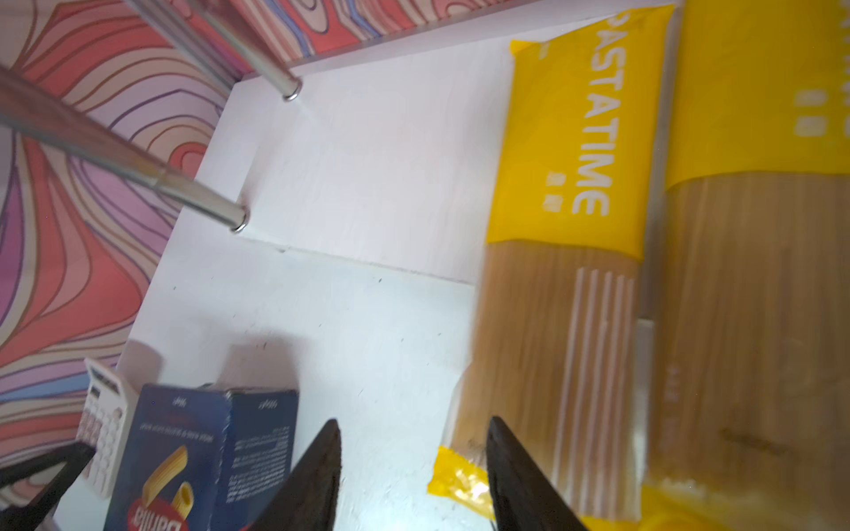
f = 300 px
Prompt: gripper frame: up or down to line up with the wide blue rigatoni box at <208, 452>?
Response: down

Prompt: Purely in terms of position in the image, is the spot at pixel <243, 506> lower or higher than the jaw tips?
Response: lower

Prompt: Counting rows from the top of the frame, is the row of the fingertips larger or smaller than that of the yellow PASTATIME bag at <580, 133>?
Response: larger

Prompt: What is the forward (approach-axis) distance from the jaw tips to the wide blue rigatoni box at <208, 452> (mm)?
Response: 88 millimetres

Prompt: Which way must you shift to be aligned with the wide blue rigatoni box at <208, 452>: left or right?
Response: left

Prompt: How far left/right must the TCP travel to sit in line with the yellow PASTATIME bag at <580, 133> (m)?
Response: right: 0.098 metres

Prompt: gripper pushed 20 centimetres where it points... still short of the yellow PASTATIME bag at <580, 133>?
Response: nope

